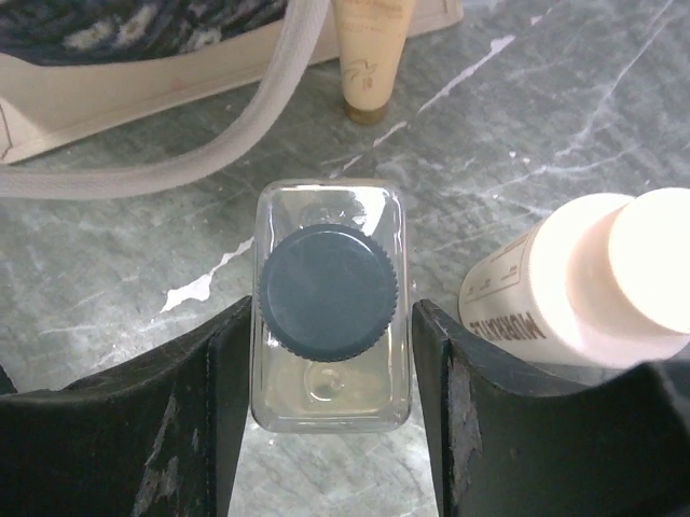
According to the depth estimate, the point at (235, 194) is 11.7 in from the camera.
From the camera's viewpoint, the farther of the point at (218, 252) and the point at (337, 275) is the point at (218, 252).
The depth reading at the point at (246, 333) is 5.1 in.
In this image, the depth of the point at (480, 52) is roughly 12.7 in.
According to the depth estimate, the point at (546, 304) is 6.4 in from the camera.
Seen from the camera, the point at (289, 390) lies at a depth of 4.5 in.
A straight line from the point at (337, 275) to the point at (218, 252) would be 8.1 in long.
